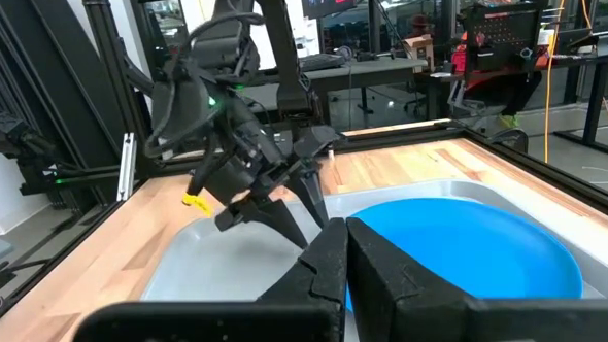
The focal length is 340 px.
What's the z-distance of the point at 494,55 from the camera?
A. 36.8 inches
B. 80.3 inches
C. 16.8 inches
B.
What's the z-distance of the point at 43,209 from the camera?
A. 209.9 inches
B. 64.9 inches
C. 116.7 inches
C.
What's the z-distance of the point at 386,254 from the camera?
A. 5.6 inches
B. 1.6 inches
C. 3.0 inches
C.
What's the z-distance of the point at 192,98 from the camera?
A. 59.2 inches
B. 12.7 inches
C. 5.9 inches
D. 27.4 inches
B.
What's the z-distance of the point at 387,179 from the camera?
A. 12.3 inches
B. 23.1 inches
B.
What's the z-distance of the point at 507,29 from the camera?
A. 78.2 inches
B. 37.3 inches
A.
